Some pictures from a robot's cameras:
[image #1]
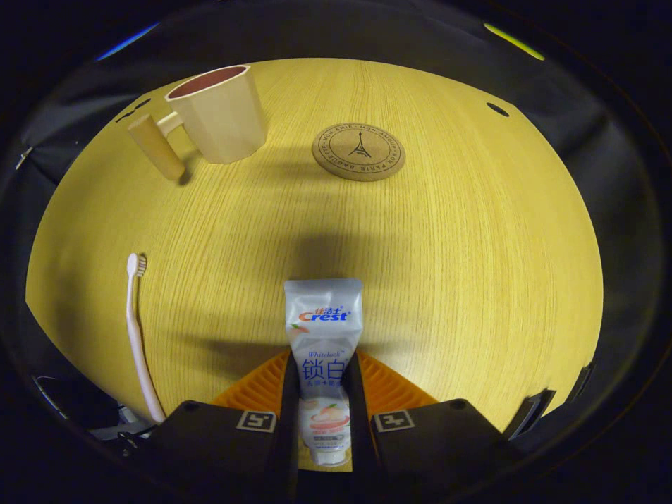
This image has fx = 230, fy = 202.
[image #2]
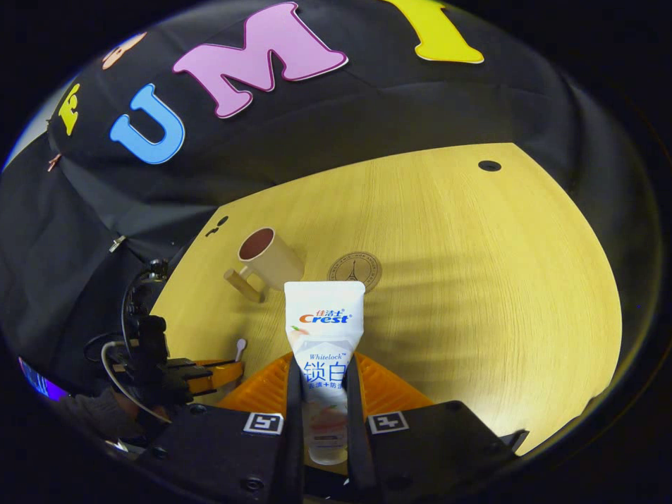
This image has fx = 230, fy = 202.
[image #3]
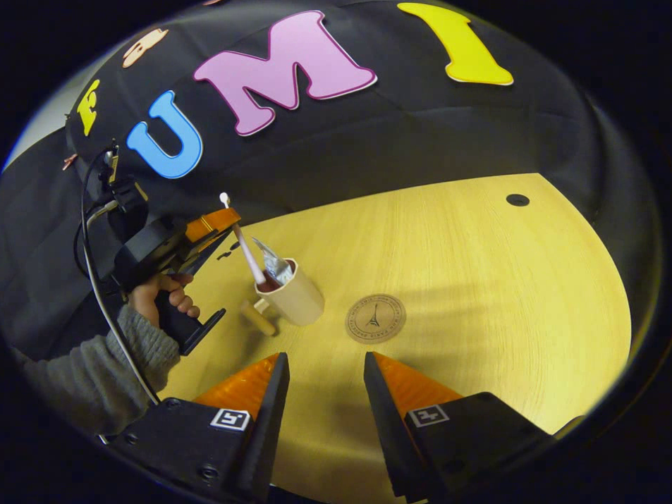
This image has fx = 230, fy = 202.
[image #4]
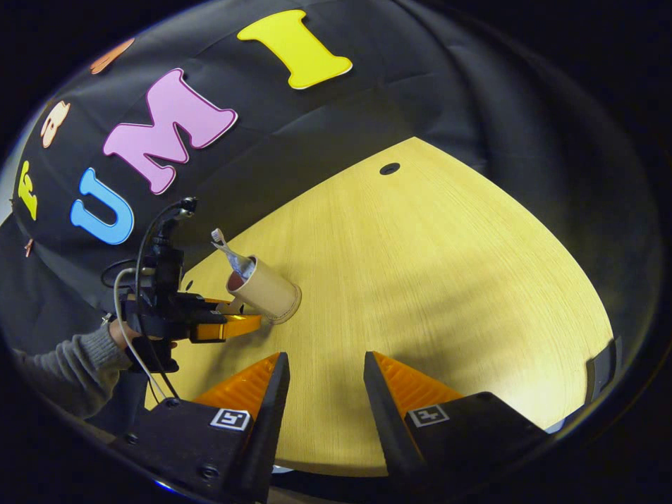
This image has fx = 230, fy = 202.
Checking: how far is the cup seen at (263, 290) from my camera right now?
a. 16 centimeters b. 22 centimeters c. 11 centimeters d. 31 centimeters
d

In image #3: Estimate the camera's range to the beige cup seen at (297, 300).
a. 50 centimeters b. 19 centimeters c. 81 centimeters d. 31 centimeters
d

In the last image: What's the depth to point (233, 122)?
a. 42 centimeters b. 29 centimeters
a

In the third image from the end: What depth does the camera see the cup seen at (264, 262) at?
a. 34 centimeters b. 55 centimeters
a

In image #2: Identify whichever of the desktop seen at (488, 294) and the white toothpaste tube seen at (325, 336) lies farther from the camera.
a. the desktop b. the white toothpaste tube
a

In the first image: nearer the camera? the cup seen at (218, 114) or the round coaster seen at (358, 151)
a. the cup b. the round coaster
a

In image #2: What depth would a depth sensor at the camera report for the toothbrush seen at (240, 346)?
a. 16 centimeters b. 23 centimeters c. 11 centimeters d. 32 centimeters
d

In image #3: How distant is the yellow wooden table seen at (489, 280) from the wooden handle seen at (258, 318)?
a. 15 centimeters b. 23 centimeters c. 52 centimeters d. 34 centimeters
d

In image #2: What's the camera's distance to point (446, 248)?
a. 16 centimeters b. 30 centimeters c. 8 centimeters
b

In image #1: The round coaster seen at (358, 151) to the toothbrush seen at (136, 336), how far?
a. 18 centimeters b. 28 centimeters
b

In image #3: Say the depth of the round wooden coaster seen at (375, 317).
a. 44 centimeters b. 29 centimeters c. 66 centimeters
b

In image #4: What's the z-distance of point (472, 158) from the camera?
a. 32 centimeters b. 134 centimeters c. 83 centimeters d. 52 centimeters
d

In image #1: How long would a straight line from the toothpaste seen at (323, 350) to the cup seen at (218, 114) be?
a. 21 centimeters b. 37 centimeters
a

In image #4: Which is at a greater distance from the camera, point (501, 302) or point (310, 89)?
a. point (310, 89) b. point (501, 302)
a

